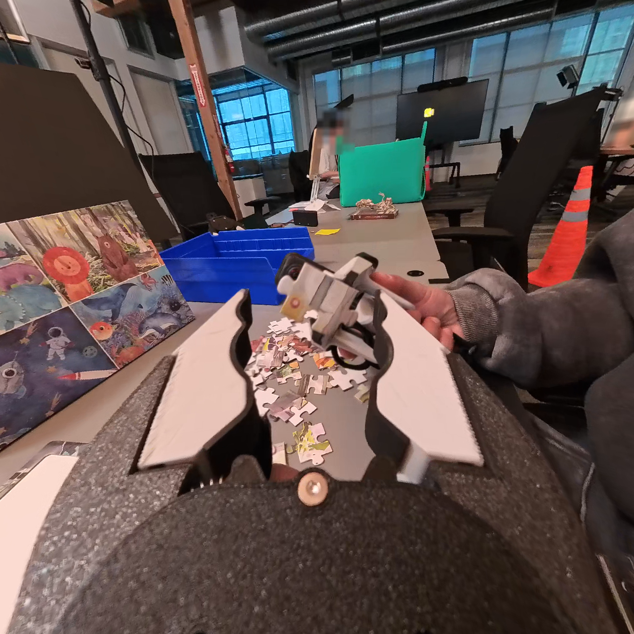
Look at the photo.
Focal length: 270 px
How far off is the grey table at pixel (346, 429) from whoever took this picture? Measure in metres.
0.267 metres
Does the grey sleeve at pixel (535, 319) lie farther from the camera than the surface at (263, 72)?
No
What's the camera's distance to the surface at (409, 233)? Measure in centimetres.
83.9 centimetres
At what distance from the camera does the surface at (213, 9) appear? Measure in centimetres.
409.0 centimetres
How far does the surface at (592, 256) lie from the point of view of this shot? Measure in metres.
0.291 metres
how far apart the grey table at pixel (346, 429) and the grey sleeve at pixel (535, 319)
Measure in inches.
8.8 inches
